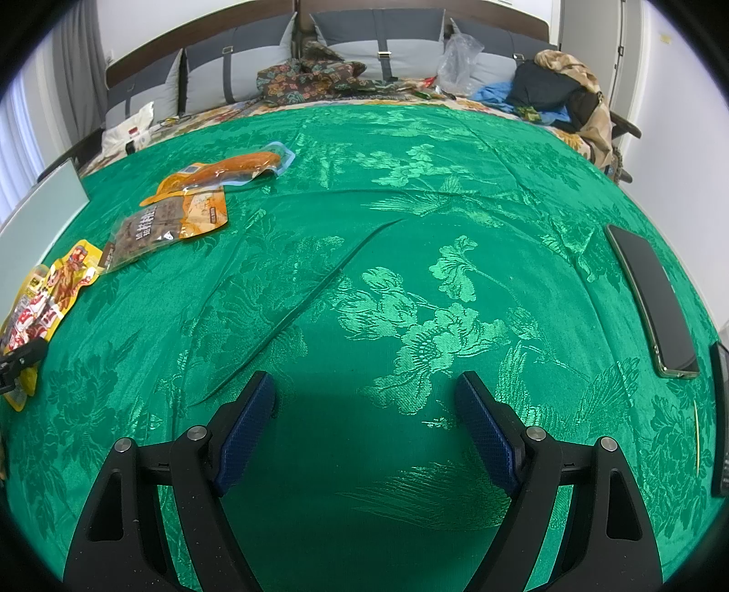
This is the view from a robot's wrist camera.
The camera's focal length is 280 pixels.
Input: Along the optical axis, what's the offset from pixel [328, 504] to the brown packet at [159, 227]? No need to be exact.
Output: The gap is 9 centimeters.
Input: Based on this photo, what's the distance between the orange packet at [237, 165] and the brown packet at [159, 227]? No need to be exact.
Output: The distance is about 9 centimeters.
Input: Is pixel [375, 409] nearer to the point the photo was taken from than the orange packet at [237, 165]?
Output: Yes.
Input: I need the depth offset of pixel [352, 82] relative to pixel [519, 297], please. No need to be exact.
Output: Around 55 centimeters deeper.
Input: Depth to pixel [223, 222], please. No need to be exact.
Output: Estimated at 19 centimeters.
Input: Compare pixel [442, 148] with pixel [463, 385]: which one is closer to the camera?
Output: I'd say pixel [463, 385].
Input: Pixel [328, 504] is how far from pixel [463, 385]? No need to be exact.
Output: Approximately 7 centimeters.
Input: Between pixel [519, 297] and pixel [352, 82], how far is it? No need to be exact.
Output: Around 89 centimeters.
